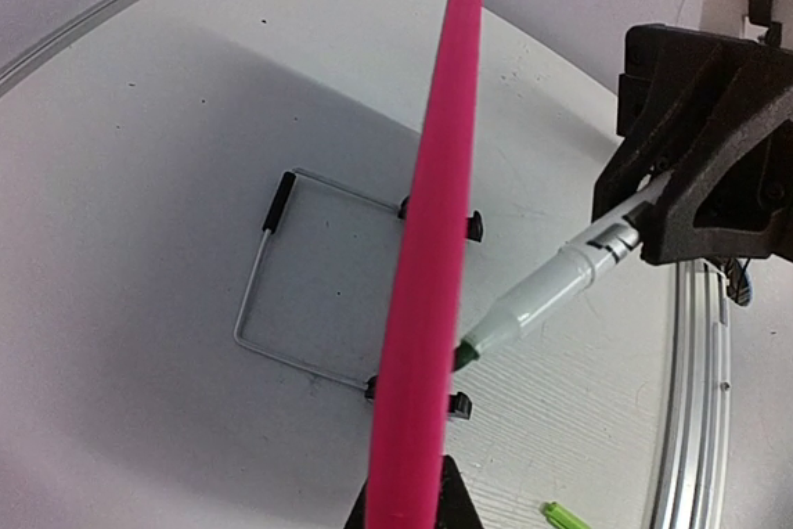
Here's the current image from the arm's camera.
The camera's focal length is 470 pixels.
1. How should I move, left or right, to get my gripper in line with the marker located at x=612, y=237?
Right
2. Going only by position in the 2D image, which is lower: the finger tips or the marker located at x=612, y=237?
The finger tips
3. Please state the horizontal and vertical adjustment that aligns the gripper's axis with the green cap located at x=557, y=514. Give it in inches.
Right: 4.2 in, down: 9.4 in
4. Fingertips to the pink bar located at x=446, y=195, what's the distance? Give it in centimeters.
7.1 cm
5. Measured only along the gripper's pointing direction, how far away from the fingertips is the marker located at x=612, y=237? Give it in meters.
0.018 m
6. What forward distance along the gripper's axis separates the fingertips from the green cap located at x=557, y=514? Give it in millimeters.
122 mm
